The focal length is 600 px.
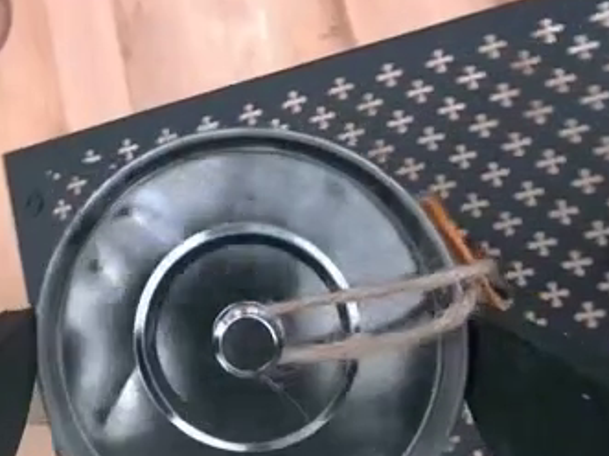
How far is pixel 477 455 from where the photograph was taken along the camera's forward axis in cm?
20.4

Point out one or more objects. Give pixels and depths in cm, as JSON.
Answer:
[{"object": "shiny silver cup holder", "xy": [243, 333], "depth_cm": 10.4}]

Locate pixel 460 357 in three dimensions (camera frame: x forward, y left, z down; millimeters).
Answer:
(108, -26, 22)

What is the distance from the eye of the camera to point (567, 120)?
0.673 feet

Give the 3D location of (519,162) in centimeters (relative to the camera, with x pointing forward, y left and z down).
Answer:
(20.6, -6.7, -2.1)

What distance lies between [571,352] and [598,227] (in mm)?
126

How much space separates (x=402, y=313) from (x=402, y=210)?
0.060 ft

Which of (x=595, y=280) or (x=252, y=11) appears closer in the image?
(x=595, y=280)

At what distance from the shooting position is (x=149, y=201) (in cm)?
11.0

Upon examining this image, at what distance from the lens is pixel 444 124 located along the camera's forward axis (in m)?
0.21

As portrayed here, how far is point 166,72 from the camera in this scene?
36.2cm

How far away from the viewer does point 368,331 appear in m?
0.11

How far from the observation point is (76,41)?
37.0 centimetres

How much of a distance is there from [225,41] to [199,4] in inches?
1.16

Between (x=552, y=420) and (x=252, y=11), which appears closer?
(x=552, y=420)

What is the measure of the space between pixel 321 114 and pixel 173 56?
18.5 cm

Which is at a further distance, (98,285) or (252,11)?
(252,11)

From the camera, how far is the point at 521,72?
0.674 feet
